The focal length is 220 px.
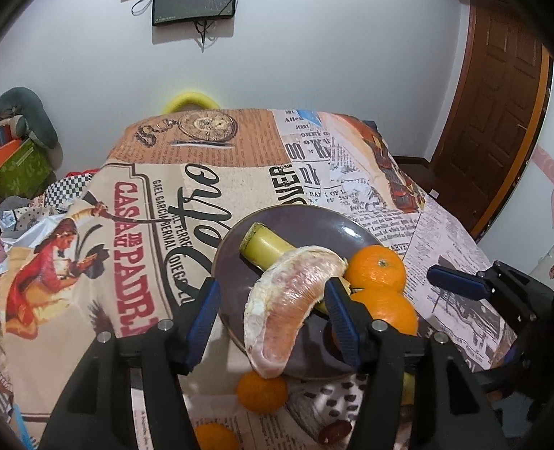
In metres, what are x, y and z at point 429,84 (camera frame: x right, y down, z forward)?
(1.262, -1.151, 1.223)

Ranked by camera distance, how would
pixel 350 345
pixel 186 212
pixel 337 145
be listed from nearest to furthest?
pixel 350 345 → pixel 186 212 → pixel 337 145

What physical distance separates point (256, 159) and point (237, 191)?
0.313ft

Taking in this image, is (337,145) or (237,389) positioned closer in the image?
(237,389)

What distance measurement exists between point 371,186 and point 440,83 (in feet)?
6.283

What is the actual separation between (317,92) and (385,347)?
139.1 cm

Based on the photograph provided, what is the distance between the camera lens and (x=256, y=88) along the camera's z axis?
1049 mm

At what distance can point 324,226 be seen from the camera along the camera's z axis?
0.844 ft

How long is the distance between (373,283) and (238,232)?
139mm

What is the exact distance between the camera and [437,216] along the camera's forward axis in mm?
318

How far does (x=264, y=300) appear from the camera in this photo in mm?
144

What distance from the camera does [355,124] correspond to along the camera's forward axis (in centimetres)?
50.3

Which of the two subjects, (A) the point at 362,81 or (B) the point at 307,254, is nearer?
(B) the point at 307,254

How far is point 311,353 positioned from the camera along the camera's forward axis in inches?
6.22

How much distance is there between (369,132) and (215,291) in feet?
1.818

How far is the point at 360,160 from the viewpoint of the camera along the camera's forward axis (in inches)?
15.09

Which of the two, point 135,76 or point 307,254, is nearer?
point 307,254

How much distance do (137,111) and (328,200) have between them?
1153 mm

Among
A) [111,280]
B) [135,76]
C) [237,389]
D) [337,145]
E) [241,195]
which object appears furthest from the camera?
[135,76]

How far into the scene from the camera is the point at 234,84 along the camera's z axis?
994 mm

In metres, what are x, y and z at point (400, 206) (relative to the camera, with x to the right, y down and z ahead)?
(0.203, -0.030, 0.326)

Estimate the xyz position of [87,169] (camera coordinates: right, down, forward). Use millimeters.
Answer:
(-1178, -348, 968)

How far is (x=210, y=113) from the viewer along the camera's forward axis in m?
0.451
